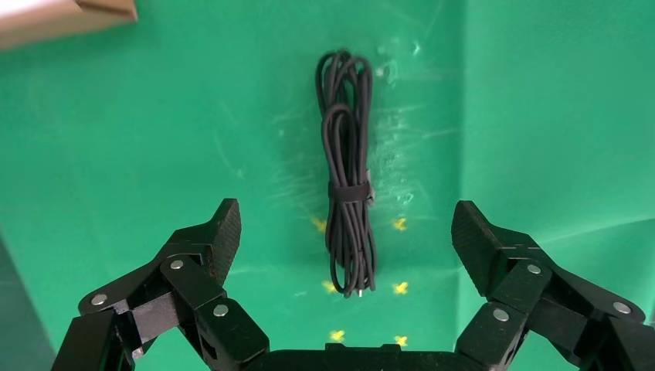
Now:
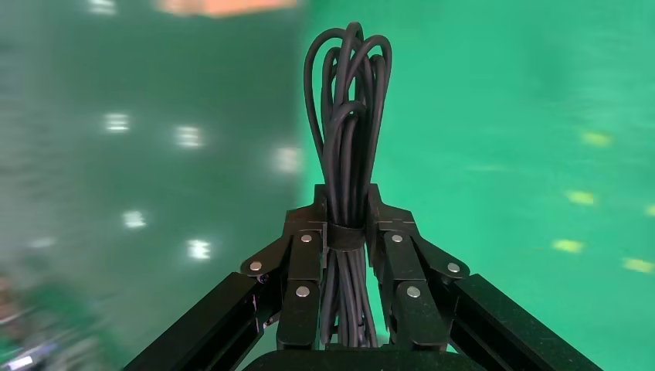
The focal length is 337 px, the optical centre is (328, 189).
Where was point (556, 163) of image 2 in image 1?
[292, 254]
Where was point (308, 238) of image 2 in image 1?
on the gripper
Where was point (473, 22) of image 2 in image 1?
[145, 102]
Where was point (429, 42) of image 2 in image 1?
[103, 129]
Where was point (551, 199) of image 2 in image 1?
[300, 292]
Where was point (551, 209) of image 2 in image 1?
[304, 303]
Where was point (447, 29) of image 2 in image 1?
[118, 113]
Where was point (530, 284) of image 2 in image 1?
out of view
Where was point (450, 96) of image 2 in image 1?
[154, 193]
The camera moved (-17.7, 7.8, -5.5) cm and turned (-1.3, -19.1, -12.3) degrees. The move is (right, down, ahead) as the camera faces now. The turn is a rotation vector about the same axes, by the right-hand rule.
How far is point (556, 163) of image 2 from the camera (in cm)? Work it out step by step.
Match in image 1: (292, 254)
Lens distortion: small
Corrected for the turn = (292, 254) rotated by (1.3, 19.1, 12.3) degrees = (392, 250)
Disparity in x = 392 - 556 = -164 px
Pixels from centre = 392 - 328 = 64 px
Depth = (focal length · move right - pixels from centre · move ahead) / disparity = (337 · (-17.7) - 64 · (-5.5)) / (-164) = (-5964.9 - (-352)) / (-164) = -5612.9 / (-164) = 34.2 cm
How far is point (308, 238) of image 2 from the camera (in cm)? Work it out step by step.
Match in image 1: it moves with the camera, so can't triangulate
Depth ≈ 12.4 cm
